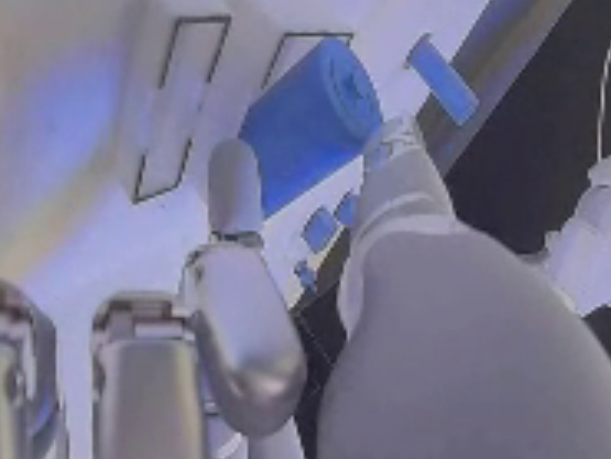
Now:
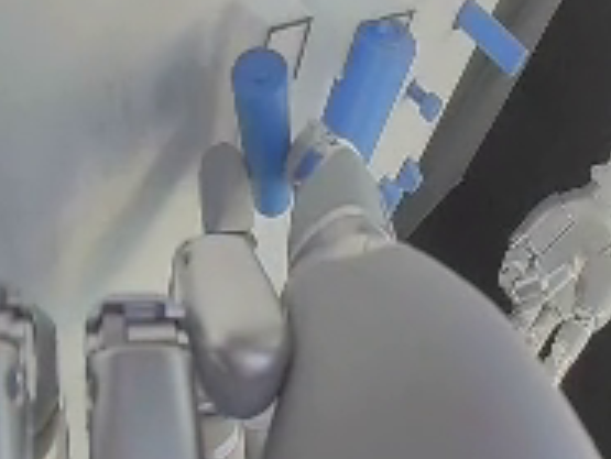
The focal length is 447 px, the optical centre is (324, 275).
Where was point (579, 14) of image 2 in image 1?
[543, 82]
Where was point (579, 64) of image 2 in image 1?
[538, 131]
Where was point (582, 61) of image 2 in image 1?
[542, 128]
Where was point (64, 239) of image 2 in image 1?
out of view
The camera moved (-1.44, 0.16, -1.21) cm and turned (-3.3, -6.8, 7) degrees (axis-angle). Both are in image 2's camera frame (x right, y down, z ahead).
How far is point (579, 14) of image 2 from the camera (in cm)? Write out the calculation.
Same point in image 1: (543, 82)
Lens distortion: too large to triangulate
Depth by eye ≈ 57.2 cm
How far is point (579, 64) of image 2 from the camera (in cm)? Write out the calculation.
Same point in image 1: (538, 131)
Lens distortion: too large to triangulate
Depth by eye ≈ 60.0 cm
